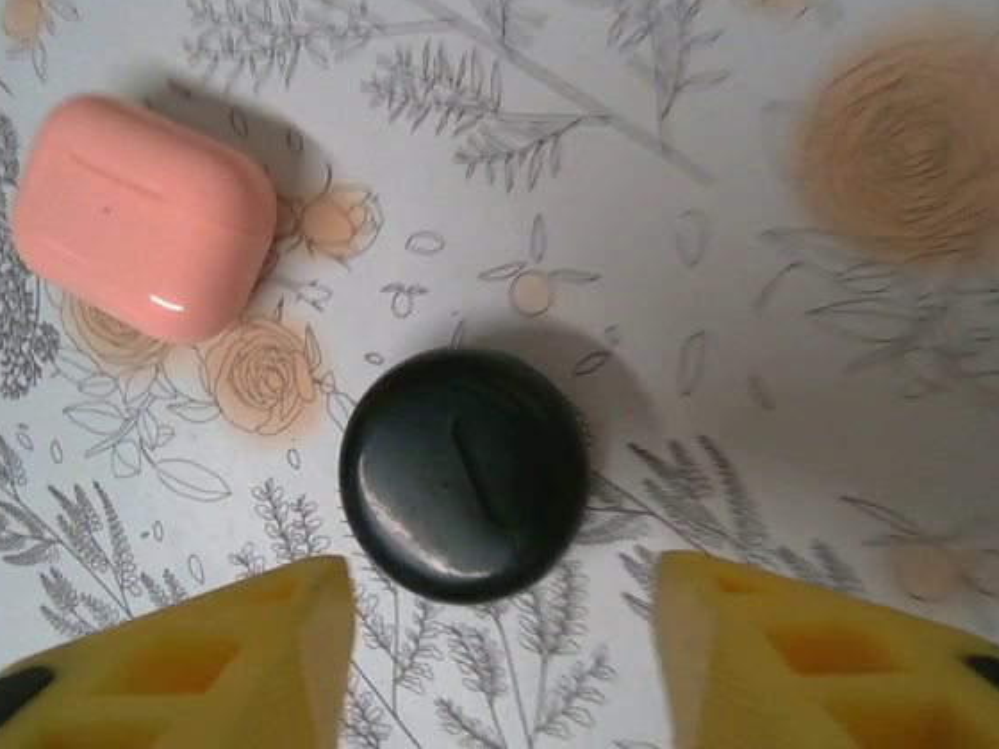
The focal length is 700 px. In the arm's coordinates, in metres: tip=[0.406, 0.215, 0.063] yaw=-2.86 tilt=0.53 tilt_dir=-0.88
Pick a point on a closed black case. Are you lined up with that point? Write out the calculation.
Closed black case: at (464, 475)
Spot straight below the gripper: (544, 526)
Error right in the image ≈ -0.014 m
Error up in the image ≈ 0.009 m
Image right, in the arm's axes = (cos(yaw), sin(yaw)) = (cos(-2.86), sin(-2.86)) = (-0.961, -0.278)
Image up, in the arm's axes = (-sin(yaw), cos(yaw)) = (0.278, -0.961)
Move = error right · image right + error up · image up = -0.014 · (-0.961, -0.278) + 0.009 · (0.278, -0.961) = (0.016, -0.005) m
New position = tip + move = (0.406, 0.215) + (0.016, -0.005) = (0.422, 0.210) m
Length of the move = √(0.016² + (-0.005)²) = 0.017 m
Lined up (within 0.02 m)? 0.017 < 0.02, so yes
